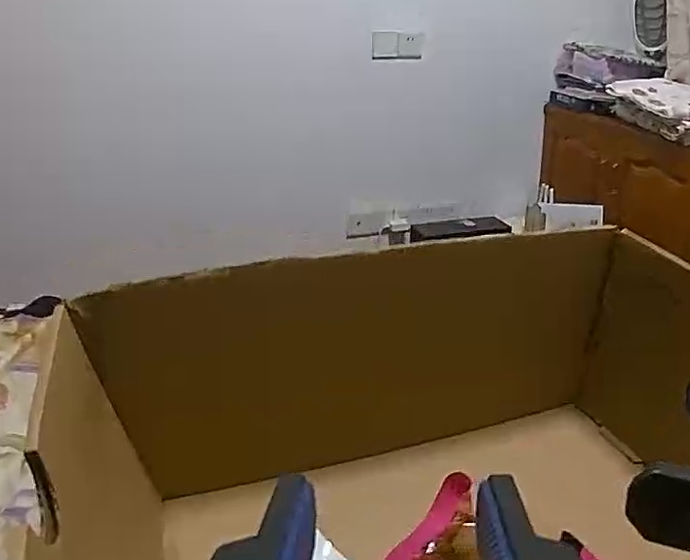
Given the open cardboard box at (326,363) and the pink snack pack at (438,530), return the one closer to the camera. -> pink snack pack
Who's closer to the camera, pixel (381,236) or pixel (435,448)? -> pixel (435,448)
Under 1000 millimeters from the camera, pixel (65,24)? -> no
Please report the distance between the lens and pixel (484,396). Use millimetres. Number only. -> 343
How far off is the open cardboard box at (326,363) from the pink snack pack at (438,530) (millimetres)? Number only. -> 100
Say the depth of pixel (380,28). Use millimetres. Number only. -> 1793
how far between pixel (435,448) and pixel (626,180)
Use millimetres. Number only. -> 1671
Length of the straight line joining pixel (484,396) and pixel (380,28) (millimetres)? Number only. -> 1691
